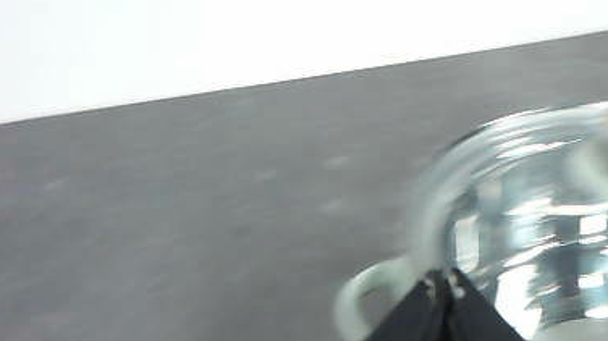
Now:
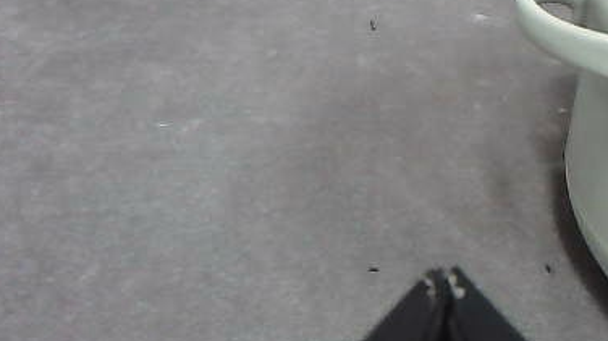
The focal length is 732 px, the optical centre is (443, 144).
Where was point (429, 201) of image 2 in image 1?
out of view
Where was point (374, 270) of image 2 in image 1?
out of view
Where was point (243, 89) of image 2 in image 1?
[136, 329]
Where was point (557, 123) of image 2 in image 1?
hidden
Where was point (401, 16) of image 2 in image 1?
[266, 217]
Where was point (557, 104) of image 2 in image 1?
hidden
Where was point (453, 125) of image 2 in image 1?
[320, 333]
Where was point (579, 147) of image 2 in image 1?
out of view
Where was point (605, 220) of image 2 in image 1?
out of view
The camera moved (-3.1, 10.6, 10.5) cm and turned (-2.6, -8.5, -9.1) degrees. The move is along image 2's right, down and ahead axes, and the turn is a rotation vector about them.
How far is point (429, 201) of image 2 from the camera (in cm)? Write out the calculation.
Match in image 1: out of view, so can't triangulate
Depth by eye ≈ 34.1 cm
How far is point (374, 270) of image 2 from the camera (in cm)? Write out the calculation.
Match in image 1: out of view, so can't triangulate
Depth by eye ≈ 30.2 cm
